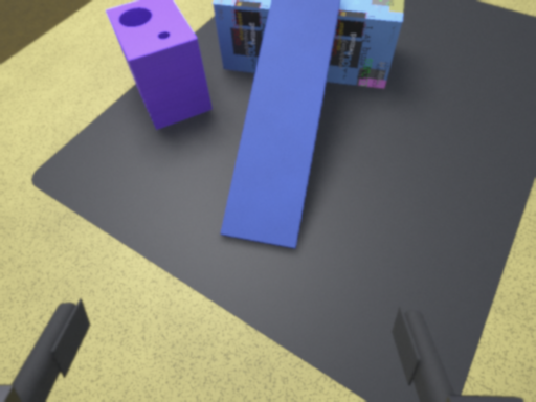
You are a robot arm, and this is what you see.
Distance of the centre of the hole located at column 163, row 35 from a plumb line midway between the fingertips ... 21.5 centimetres
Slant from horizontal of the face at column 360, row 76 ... 90°
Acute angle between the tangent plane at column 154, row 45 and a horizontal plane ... 1°
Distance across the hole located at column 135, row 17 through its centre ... 2.4 centimetres
